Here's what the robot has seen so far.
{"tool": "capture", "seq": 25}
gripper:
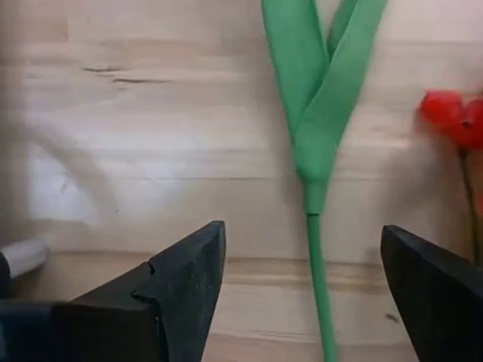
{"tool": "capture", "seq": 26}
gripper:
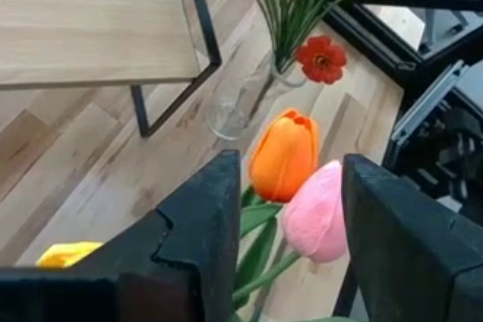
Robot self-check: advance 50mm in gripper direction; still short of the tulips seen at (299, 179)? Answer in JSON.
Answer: {"estimate": true}
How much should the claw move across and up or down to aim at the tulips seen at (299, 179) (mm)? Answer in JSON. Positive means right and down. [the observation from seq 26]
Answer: {"right_mm": 11, "down_mm": 61}
